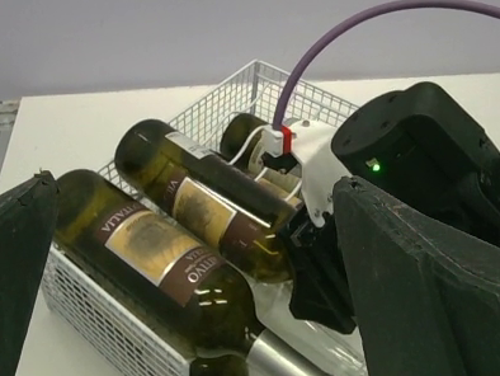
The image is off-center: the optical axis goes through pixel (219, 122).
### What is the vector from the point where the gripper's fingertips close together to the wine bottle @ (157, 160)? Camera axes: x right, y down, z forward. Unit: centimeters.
(-5.3, 1.8, 33.7)

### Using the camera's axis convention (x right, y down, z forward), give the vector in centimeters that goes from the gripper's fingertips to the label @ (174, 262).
(-2.8, 8.8, 23.4)

